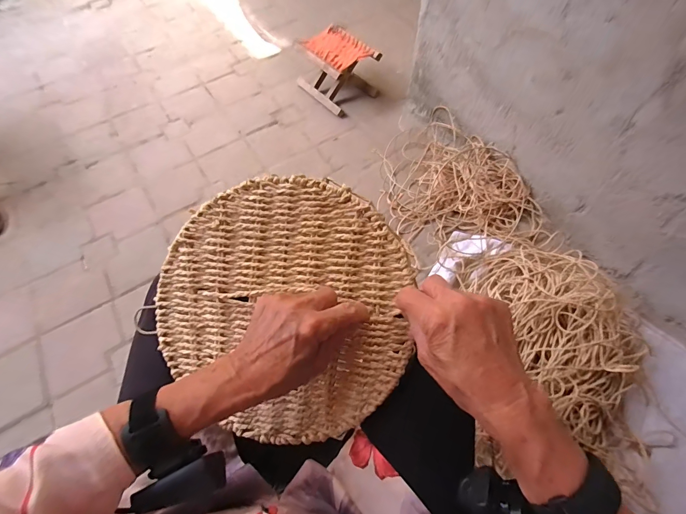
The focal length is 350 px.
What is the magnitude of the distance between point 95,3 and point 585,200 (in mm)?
2644

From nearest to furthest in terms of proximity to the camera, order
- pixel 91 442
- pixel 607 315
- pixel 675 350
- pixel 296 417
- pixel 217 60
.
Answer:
1. pixel 91 442
2. pixel 296 417
3. pixel 607 315
4. pixel 675 350
5. pixel 217 60

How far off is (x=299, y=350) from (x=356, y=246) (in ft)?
0.406

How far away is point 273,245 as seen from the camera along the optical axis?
0.374 metres

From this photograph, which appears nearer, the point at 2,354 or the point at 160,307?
the point at 160,307

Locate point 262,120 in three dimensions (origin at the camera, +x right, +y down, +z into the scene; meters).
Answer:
(-0.334, -0.562, 1.430)

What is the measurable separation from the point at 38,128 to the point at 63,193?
0.382 m

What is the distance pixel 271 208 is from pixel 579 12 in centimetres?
86.3

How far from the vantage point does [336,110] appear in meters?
1.416

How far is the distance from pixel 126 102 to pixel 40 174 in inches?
17.95

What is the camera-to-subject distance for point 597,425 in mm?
782

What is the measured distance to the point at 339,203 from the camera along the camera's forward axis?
36.7 centimetres

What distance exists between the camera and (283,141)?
1.361 metres

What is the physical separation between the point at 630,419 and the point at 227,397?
41.64 inches

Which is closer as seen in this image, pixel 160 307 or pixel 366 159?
pixel 160 307

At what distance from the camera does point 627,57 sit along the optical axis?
0.739 metres

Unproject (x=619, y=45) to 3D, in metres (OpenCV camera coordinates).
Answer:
(0.587, -0.448, 0.737)

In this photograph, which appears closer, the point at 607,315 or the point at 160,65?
the point at 607,315

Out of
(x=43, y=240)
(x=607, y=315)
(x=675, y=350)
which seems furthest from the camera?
(x=43, y=240)

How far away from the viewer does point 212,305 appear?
15.11 inches

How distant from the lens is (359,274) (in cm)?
36.8

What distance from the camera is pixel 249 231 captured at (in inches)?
14.84

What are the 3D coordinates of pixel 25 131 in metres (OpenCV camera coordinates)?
(-1.255, -0.496, 1.369)
